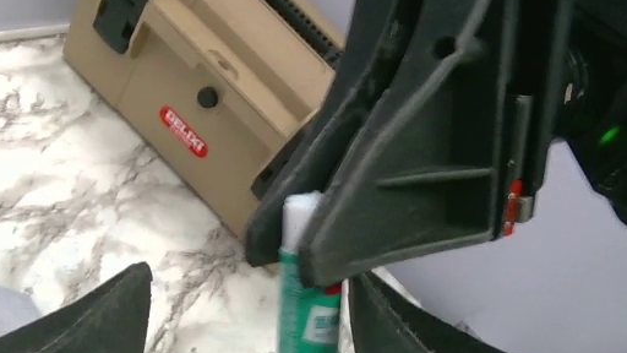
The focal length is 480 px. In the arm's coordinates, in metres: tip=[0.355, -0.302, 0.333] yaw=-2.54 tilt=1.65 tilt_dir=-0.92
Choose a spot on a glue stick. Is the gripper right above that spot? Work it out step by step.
Glue stick: pixel (309, 325)
Going straight down, the gripper lands at: (249, 276)
Offset right in the image ≈ 0.015 m
Offset up in the image ≈ -0.017 m
Image right, in the arm's axes = (cos(yaw), sin(yaw)) = (cos(-2.54), sin(-2.54)) = (-0.824, -0.566)
Image up, in the arm's axes = (-sin(yaw), cos(yaw)) = (0.566, -0.824)
Move = offset right · image right + offset up · image up = 0.015 · (-0.824, -0.566) + (-0.017) · (0.566, -0.824) = (-0.022, 0.006) m
New position = tip + move = (0.355, -0.302) + (-0.022, 0.006) = (0.333, -0.296) m
Distance to move = √((-0.022)² + 0.006²) = 0.023 m
Lined up (within 0.02 m)? 0.023 ≥ 0.02, so no
